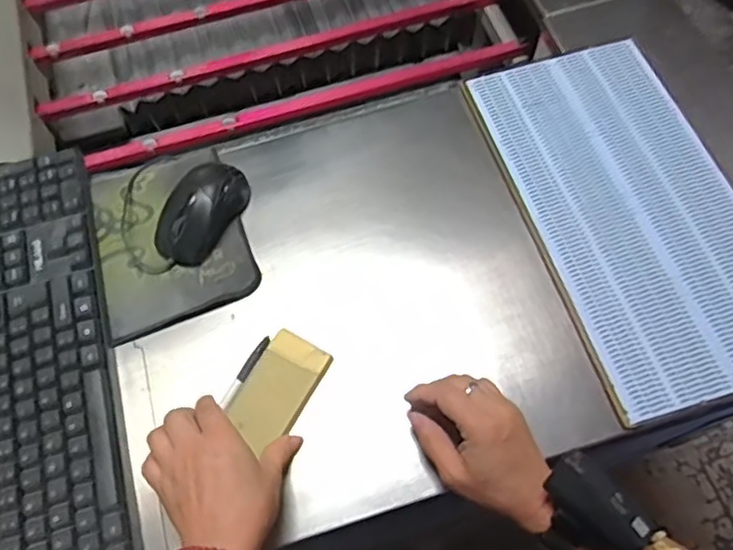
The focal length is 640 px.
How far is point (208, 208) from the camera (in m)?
0.58
